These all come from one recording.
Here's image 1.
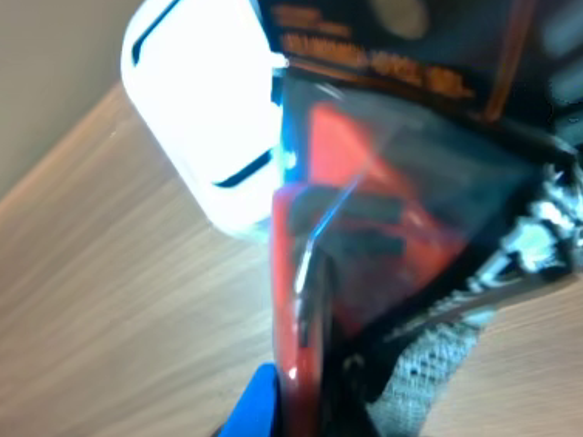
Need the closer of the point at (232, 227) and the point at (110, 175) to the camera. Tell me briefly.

The point at (232, 227), I think.

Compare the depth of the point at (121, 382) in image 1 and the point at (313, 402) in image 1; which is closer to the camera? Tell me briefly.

The point at (313, 402) in image 1 is closer to the camera.

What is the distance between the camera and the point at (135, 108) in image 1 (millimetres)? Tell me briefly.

Around 385 millimeters.

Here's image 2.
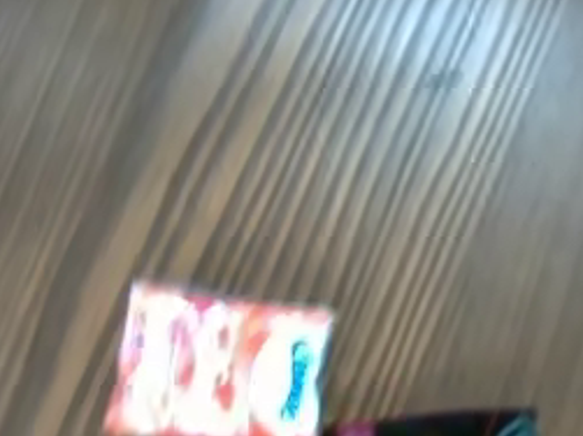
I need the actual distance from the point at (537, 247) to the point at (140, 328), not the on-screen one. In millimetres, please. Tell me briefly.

Just about 161 millimeters.

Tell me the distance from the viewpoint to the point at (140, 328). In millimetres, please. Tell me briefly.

Depth: 263 millimeters.

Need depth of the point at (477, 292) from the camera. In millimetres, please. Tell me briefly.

It's 301 millimeters away.

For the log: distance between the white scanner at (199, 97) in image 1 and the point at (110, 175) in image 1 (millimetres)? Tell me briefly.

I'd say 206 millimeters.

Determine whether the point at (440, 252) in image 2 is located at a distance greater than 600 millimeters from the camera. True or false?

False

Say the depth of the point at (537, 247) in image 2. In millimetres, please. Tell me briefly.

305 millimeters.

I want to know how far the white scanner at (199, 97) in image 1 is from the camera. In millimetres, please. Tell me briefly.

The camera is 228 millimeters from the white scanner at (199, 97) in image 1.

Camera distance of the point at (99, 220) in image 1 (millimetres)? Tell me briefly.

Approximately 416 millimeters.

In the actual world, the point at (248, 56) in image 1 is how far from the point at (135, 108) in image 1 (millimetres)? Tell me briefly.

It's about 202 millimeters.

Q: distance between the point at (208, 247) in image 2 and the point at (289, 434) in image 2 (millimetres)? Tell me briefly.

~79 millimeters

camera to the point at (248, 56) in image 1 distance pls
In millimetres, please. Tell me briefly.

About 211 millimeters.

